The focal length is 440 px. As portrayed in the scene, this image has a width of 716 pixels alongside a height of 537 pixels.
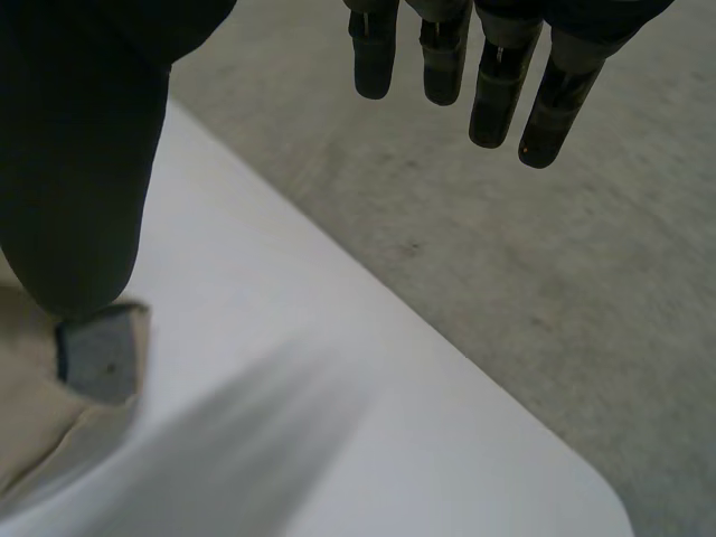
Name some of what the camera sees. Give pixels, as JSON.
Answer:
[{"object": "shorts", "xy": [102, 358]}]

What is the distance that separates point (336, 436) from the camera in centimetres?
35.3

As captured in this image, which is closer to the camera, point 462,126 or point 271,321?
point 271,321

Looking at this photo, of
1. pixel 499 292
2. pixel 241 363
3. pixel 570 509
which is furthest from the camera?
pixel 499 292

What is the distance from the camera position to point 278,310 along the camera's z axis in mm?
467

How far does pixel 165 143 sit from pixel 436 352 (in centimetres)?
47.5

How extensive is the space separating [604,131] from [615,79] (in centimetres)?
6.0

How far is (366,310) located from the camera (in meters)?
0.576

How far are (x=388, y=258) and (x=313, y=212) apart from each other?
0.466 feet

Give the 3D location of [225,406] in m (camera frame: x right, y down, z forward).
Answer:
(-0.097, 0.107, 0.331)

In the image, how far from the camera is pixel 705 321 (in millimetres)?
539

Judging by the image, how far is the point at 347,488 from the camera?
31.6 cm

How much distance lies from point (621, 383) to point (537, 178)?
29.6 centimetres

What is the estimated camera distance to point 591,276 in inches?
22.71

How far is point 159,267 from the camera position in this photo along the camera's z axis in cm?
42.4

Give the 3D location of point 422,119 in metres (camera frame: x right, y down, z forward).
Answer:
(0.096, -0.205, 0.619)

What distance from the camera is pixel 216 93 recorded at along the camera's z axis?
72.7 cm

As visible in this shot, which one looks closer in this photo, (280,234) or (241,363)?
(241,363)
